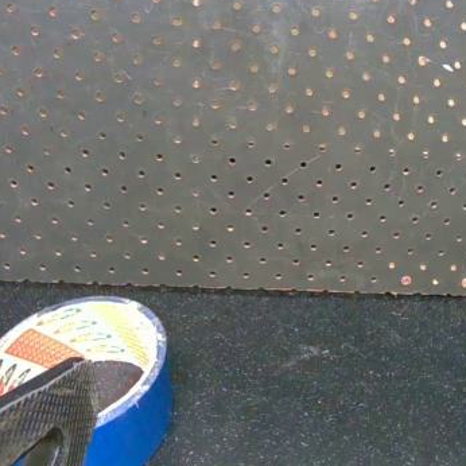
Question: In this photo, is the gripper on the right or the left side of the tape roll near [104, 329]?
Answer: Right.

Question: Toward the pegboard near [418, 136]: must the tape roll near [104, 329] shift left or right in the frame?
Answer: Right.

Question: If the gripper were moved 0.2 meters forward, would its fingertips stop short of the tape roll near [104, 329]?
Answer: No.

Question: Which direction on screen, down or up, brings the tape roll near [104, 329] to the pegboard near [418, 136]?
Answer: Up.

